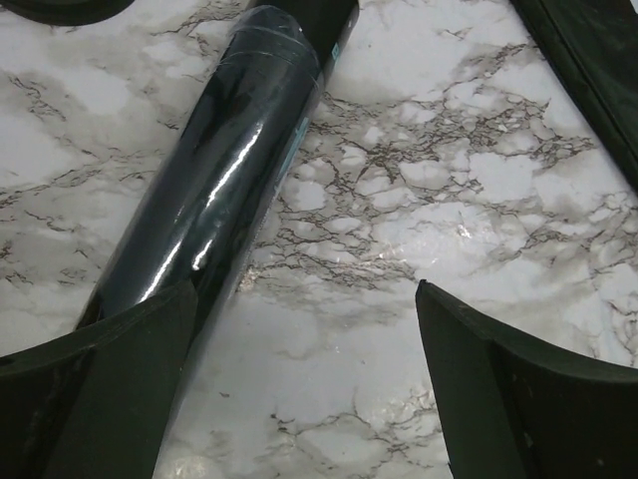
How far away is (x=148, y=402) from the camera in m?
0.110

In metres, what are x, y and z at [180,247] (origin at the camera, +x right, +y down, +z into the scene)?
(-0.068, 0.002, 0.190)

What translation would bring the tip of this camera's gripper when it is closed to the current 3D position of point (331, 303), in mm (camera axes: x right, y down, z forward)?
(13, 21, 113)

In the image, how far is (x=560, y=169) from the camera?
0.320 m

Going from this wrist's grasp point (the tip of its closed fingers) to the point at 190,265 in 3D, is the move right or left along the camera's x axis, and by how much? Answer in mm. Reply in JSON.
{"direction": "left", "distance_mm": 58}

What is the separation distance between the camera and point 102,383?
87 mm

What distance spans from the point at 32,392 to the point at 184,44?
267 mm

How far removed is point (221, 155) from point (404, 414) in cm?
20.2

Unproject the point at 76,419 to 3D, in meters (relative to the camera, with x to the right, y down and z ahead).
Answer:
(-0.050, 0.036, 0.079)

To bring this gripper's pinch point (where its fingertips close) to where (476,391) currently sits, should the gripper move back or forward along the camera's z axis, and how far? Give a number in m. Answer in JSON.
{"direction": "back", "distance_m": 0.055}

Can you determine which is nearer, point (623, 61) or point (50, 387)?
point (50, 387)

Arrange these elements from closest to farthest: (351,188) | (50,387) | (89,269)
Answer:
1. (50,387)
2. (89,269)
3. (351,188)

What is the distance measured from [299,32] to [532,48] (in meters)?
0.233

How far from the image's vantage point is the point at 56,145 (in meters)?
0.243

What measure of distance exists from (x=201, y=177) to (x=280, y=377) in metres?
0.134

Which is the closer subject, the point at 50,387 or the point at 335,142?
the point at 50,387

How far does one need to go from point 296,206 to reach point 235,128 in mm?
78

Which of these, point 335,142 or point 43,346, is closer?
point 43,346

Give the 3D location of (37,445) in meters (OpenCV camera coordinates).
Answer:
(-0.050, 0.036, 0.068)

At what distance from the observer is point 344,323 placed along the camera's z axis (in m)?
0.262

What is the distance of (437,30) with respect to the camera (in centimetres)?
31.7

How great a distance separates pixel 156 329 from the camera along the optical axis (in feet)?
0.378

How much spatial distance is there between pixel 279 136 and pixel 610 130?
0.290m

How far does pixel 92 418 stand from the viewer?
0.276 ft

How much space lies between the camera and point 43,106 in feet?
0.804

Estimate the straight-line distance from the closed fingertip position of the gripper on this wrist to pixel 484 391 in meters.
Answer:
0.076

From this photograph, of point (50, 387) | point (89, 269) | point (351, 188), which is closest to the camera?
point (50, 387)
